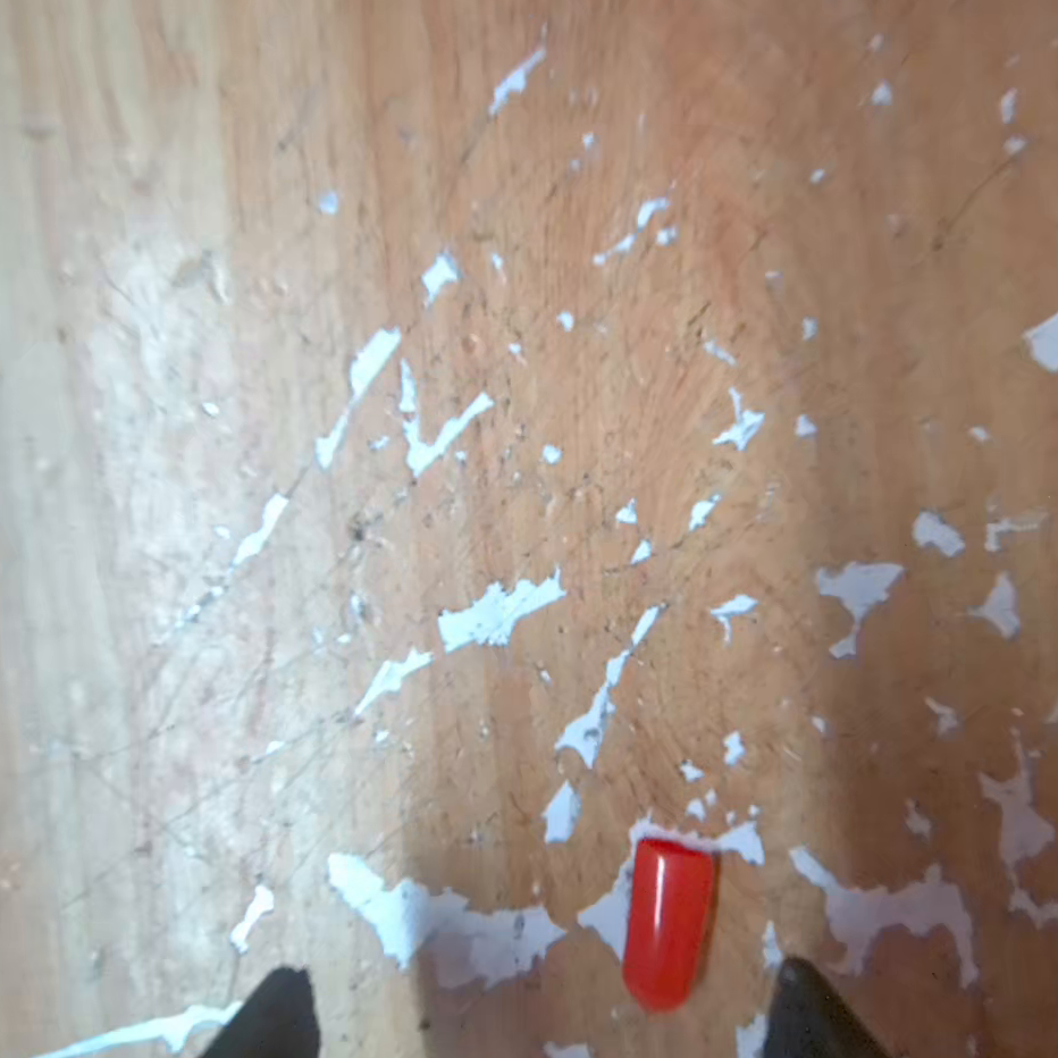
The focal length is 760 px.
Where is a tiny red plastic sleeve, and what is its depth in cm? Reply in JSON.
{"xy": [668, 923], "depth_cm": 12.4}
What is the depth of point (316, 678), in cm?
12.4
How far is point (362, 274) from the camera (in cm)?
12.2
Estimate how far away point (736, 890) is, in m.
0.13
